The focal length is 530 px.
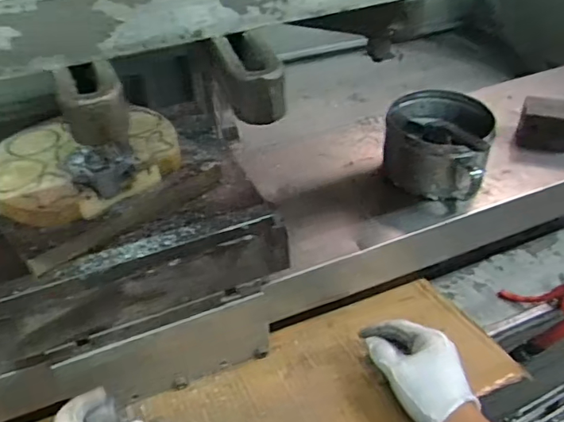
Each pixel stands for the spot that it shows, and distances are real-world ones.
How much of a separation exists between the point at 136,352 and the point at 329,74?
808 millimetres

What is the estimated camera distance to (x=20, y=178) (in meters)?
0.486

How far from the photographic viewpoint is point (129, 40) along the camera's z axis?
29.2cm

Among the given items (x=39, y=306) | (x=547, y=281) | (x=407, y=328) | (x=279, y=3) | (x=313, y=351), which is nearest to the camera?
(x=279, y=3)

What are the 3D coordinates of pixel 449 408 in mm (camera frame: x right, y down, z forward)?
(154, 181, 480)

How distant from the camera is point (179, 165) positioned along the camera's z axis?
52.3 centimetres

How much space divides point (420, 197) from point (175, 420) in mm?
399

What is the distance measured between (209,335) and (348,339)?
0.164 metres

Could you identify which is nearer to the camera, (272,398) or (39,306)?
(39,306)

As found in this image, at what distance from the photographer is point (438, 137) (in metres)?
0.701

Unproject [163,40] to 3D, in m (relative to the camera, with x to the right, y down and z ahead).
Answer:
(-0.067, -0.097, 0.301)

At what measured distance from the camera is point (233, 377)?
589 mm

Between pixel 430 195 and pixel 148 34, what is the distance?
0.476m

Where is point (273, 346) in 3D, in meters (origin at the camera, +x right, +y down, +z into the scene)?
(-0.010, 0.160, 0.623)

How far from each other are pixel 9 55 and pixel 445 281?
624 millimetres

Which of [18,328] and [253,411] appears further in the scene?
[253,411]

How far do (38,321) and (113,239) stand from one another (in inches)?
3.65

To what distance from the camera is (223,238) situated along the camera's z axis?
0.483 metres

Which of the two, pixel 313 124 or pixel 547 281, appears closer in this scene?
pixel 547 281

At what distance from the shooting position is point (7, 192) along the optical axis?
471mm

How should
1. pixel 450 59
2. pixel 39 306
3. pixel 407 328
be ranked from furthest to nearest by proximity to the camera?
pixel 450 59 > pixel 407 328 > pixel 39 306

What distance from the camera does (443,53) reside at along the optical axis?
1.210m

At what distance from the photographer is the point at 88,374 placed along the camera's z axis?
561mm
